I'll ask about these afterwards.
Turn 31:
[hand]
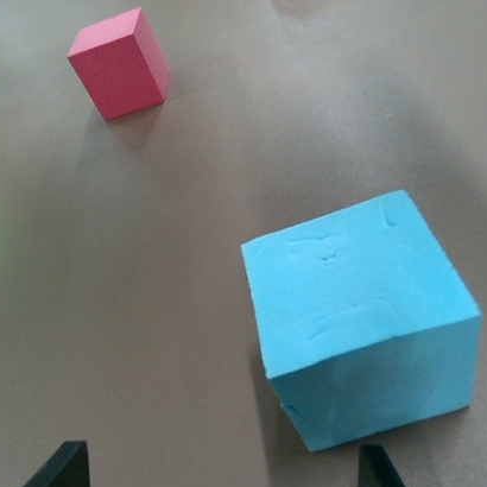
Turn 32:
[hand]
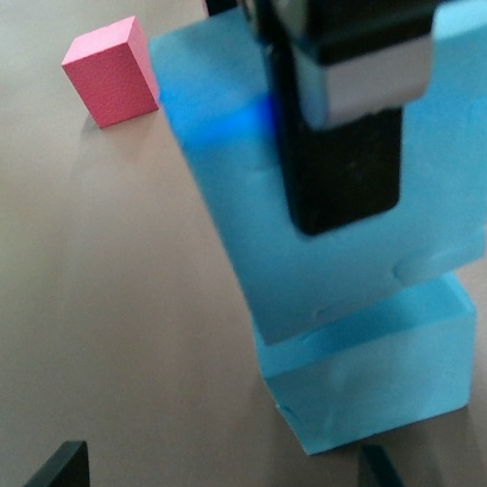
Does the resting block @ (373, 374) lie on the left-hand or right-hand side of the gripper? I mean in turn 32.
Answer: For the resting block @ (373, 374), it's right.
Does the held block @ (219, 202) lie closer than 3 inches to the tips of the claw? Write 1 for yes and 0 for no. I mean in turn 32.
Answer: 0
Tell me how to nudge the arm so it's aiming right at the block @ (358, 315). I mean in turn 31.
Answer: The offset is 1.6 inches to the right and 2.1 inches up.
